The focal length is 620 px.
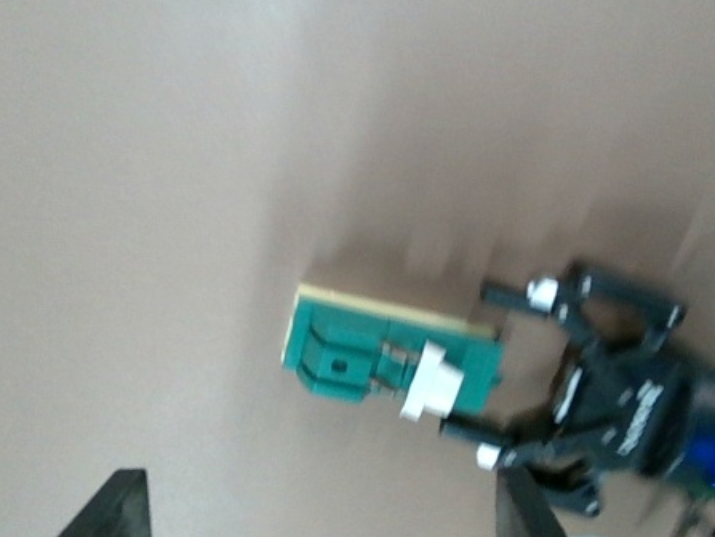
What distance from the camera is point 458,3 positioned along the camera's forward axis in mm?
311

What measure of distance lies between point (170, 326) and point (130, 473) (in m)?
0.225

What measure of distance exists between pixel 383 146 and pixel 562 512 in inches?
11.00

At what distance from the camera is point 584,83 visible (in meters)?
0.326

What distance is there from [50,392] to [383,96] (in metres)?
0.266

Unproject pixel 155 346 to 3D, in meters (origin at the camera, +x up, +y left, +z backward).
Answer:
(-0.046, 0.120, -0.369)

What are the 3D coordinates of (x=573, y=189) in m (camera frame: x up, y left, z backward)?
(0.044, -0.121, -0.345)

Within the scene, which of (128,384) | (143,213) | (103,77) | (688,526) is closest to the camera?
(103,77)

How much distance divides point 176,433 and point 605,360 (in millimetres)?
261

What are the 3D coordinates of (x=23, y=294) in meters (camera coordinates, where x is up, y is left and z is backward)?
(-0.015, 0.193, -0.356)

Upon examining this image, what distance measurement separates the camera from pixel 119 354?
37.0 centimetres

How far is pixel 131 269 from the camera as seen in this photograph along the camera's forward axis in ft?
1.156

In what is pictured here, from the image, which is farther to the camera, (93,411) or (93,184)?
(93,411)

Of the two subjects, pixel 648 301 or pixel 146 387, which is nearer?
pixel 648 301

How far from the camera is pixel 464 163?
33.8 cm

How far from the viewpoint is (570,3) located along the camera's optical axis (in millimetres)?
312

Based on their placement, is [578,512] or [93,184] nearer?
[93,184]

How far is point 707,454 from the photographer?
1.048 feet

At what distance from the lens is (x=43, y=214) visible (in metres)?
0.341

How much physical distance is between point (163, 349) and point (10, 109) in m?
0.155

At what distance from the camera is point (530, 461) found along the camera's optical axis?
37.2 cm

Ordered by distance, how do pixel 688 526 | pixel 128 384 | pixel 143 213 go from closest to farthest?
pixel 143 213 → pixel 128 384 → pixel 688 526

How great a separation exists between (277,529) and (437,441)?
12.5cm
